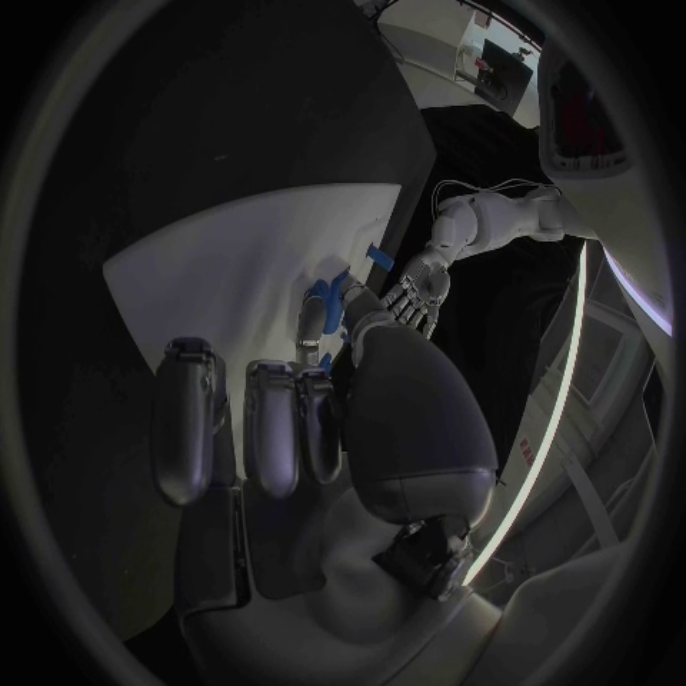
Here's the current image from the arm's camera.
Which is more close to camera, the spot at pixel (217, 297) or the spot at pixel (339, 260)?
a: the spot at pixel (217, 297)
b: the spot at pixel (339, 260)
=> a
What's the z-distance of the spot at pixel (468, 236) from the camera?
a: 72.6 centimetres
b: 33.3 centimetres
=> b
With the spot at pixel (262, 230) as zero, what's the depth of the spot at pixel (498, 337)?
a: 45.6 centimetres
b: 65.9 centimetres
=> b
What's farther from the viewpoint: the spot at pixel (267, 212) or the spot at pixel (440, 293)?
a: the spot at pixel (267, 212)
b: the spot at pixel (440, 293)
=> b
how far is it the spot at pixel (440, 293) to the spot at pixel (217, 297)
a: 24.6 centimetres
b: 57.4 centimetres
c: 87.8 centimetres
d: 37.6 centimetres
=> d
